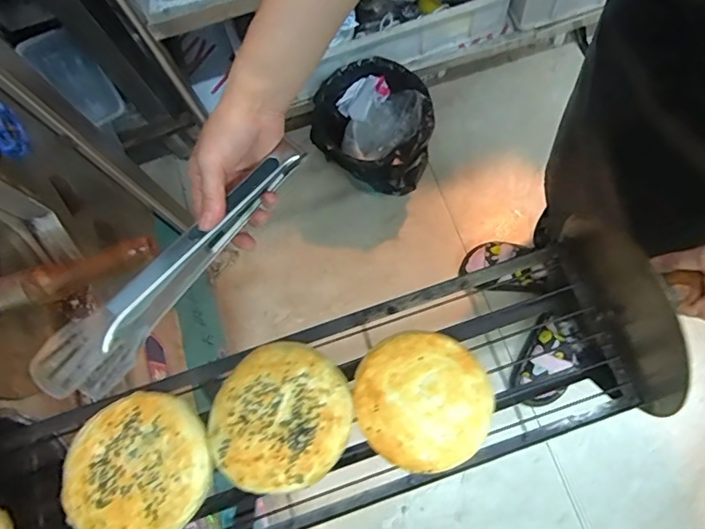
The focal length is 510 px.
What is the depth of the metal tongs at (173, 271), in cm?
43.4
